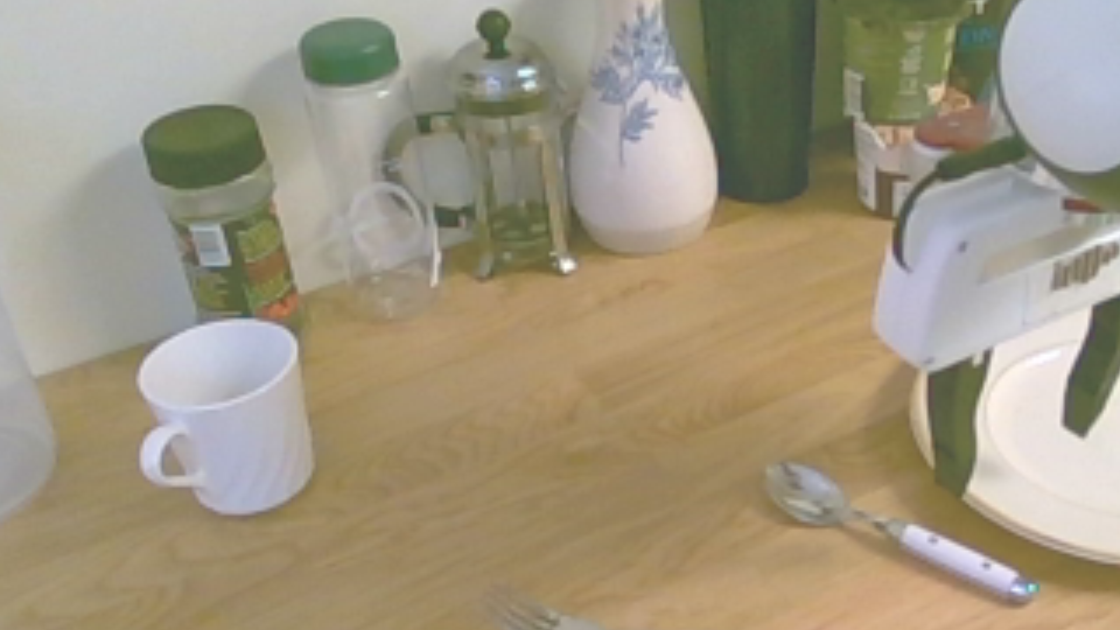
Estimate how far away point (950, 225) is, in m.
0.564
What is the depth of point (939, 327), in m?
0.590
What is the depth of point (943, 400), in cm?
65.7
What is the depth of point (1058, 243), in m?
0.612
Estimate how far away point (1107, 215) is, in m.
0.596
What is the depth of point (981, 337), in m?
0.611
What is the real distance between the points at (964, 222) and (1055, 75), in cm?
13.3
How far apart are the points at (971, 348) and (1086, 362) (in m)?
0.121
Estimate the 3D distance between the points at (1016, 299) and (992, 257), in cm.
3.1
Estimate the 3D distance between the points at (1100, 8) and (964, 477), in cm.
30.3
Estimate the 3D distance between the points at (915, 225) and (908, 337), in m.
0.050
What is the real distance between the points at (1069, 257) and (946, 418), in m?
0.098
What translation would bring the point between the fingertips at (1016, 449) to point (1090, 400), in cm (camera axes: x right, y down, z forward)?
3.8, -2.5, 0.2
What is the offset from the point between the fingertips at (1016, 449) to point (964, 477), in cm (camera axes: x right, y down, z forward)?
-3.3, 1.2, -3.6
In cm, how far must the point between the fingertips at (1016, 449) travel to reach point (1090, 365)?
5.7
